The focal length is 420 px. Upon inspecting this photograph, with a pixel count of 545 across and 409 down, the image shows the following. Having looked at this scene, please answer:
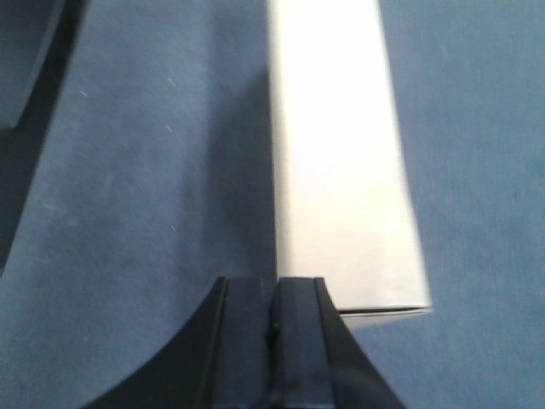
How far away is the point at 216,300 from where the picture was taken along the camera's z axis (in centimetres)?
9.7

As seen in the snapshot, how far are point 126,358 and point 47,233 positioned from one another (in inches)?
4.73

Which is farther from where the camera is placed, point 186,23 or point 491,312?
point 186,23

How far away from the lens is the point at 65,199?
0.354 m

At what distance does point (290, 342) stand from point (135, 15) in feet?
1.355

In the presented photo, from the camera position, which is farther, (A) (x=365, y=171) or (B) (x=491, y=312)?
(B) (x=491, y=312)

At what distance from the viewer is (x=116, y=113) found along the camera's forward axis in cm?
38.1

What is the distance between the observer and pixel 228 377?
76 mm

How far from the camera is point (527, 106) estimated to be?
0.406 meters

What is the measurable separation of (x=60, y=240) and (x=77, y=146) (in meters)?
0.084

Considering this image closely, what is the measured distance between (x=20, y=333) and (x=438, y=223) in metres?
0.341

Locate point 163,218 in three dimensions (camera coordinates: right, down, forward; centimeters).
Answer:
(-8.2, 2.7, 34.9)

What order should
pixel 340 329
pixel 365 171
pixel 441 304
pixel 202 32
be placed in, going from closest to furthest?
pixel 340 329
pixel 365 171
pixel 441 304
pixel 202 32

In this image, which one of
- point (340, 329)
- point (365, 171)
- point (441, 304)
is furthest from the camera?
point (441, 304)

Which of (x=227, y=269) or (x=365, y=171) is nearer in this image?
(x=365, y=171)

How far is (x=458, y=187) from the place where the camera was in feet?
1.208

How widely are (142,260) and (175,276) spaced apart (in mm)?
30

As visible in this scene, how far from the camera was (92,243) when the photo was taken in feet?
1.123

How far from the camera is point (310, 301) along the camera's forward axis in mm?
98

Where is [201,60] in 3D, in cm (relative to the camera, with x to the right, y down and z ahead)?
(-5.9, -12.0, 40.2)

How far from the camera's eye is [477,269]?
0.343 meters

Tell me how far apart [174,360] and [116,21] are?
1.363 ft

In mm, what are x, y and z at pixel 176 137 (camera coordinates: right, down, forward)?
(-76, -43, 373)
